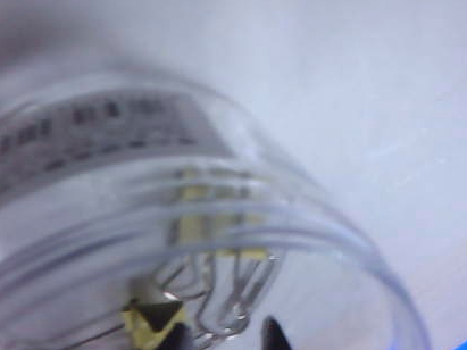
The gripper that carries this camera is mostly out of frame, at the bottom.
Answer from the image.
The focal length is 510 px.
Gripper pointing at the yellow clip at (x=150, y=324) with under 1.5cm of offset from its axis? no
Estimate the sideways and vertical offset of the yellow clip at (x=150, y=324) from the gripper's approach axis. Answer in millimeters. 24 left, 29 down
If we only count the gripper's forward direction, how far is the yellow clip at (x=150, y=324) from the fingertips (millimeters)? 27
